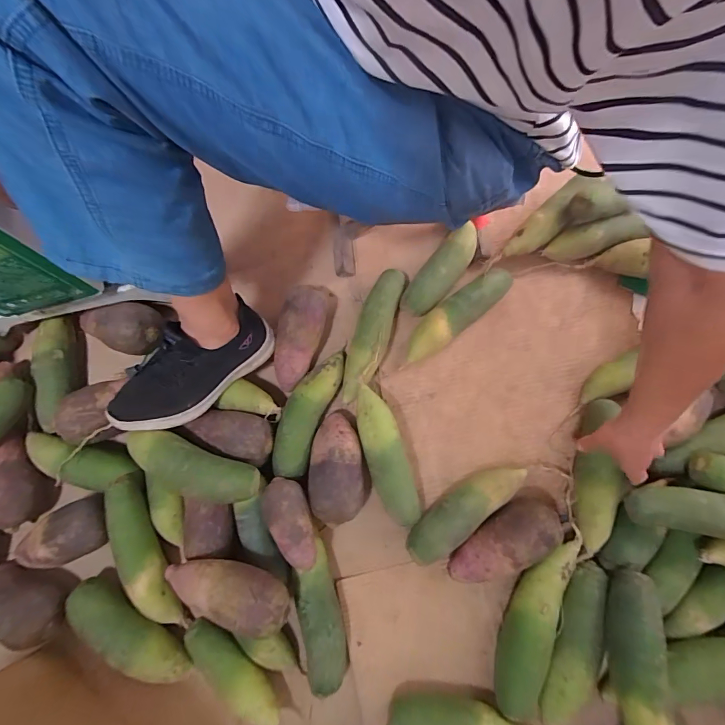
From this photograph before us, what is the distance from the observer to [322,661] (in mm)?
490

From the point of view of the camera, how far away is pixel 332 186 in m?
0.338

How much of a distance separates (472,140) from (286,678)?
2.192 ft

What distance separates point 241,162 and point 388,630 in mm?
595

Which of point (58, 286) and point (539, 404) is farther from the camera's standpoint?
point (539, 404)

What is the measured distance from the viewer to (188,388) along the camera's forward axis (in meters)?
0.527

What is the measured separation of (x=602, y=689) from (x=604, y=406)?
1.200ft

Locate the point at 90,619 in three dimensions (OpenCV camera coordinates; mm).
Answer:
(-351, 331, 501)

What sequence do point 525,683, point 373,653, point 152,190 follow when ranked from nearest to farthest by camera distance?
point 152,190 < point 525,683 < point 373,653

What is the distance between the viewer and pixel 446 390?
2.045ft

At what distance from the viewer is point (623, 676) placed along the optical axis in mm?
454

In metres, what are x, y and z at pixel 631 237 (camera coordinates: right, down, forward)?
(0.415, -0.193, 0.600)

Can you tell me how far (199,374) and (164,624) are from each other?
0.341m

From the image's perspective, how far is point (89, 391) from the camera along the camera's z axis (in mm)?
559

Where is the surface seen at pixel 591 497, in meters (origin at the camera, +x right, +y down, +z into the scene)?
(0.302, 0.177, 0.511)

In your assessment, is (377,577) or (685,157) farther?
(377,577)

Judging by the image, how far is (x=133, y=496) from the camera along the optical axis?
527mm

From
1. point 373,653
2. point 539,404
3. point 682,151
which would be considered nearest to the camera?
point 682,151

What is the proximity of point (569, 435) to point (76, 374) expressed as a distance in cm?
76.9

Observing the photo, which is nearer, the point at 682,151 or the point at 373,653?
the point at 682,151

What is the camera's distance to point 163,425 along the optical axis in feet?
1.695

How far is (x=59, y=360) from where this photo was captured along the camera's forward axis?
1.983ft

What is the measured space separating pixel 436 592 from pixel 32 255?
671 mm
